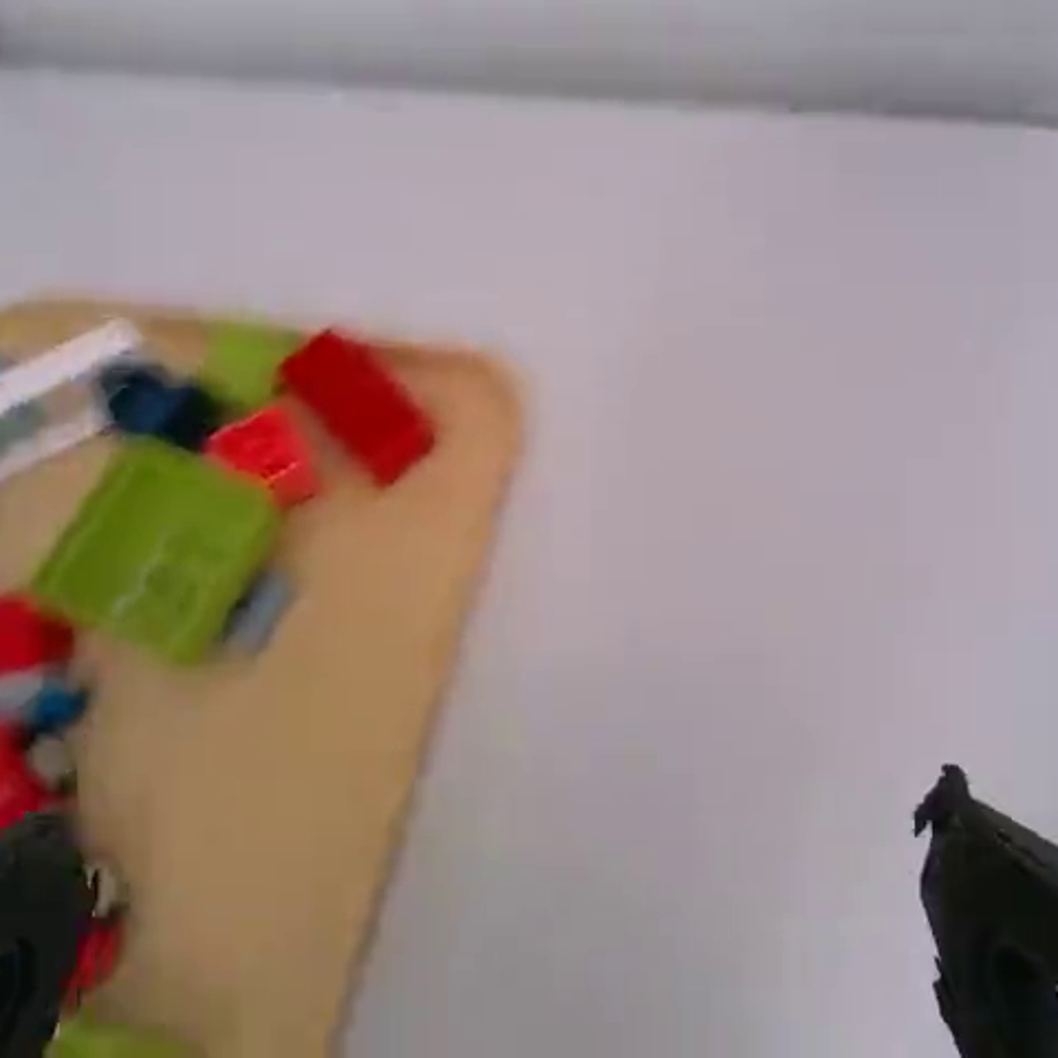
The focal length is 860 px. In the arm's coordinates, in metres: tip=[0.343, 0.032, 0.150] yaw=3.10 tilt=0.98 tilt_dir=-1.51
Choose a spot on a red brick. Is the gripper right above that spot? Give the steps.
Red brick: at (362, 406)
Spot straight below the gripper: (603, 960)
Gap right in the picture ≈ -0.077 m
Gap up in the picture ≈ 0.189 m
Picture right, in the arm's axes = (cos(yaw), sin(yaw)) = (cos(3.10), sin(3.10)) = (-0.999, 0.042)
Picture up, in the arm's axes = (-sin(yaw), cos(yaw)) = (-0.042, -0.999)
Move = gap right × picture right + gap up × picture up = -0.077 × (-0.999, 0.042) + 0.189 × (-0.042, -0.999) = (0.069, -0.192) m
Target = tip + move = (0.343, 0.032) + (0.069, -0.192) = (0.412, -0.160) m
Distance to move = √(0.069² + (-0.192)²) = 0.204 m
Lined up (within 0.02 m)? 0.204 ≥ 0.02, so no
